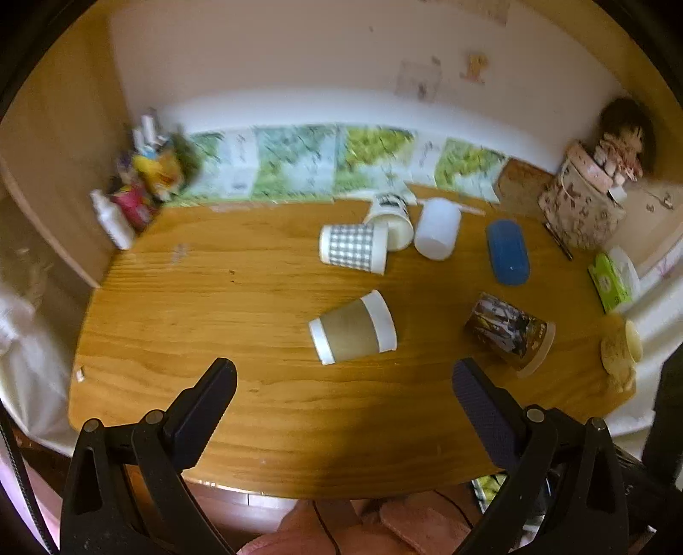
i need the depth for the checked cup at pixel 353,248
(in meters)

0.323 meters

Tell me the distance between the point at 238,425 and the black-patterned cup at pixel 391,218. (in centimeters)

32.8 centimeters

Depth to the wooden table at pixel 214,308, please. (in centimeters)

32.5 centimeters

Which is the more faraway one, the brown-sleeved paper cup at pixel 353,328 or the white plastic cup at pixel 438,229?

The white plastic cup

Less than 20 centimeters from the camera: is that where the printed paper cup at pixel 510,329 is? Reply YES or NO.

NO

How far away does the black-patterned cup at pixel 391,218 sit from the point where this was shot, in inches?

13.8 inches

